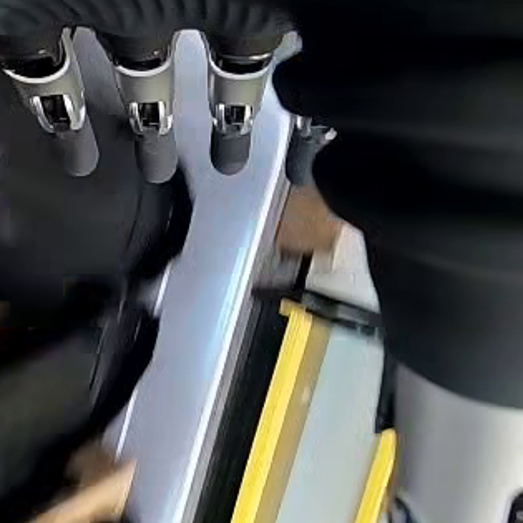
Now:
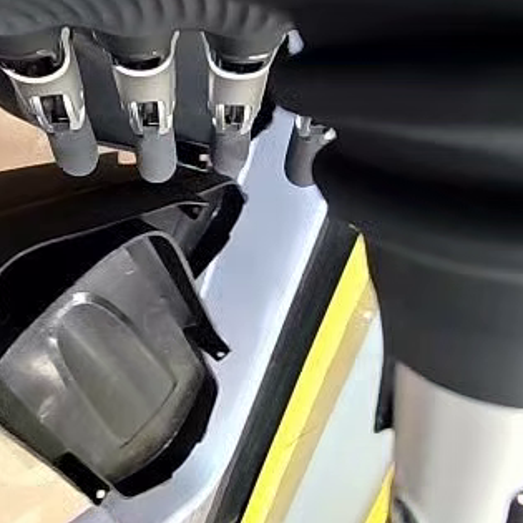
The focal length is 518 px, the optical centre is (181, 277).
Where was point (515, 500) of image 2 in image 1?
on the gripper
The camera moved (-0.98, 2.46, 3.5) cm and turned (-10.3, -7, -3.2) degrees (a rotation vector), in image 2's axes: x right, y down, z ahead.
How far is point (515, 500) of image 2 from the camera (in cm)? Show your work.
Same point in image 1: it moves with the camera, so can't triangulate
Depth by eye ≈ 6.5 cm
